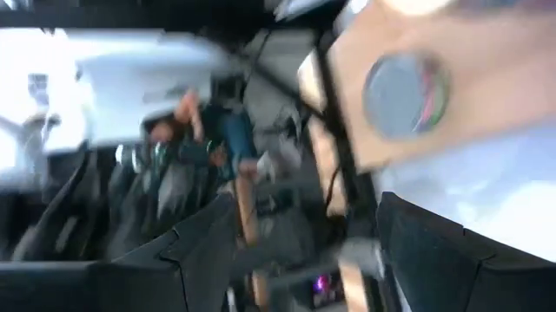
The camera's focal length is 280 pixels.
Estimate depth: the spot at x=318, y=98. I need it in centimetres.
Looks like 56.0 centimetres.
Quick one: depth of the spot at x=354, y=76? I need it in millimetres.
Around 396 millimetres.
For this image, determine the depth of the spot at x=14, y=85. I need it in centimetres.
It's roughly 327.0 centimetres from the lens.
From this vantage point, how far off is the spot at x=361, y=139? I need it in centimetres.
Close to 40.4 centimetres.
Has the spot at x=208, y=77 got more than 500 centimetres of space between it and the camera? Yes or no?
no
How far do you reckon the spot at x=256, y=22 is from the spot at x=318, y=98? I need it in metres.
Best guess: 0.189 metres.
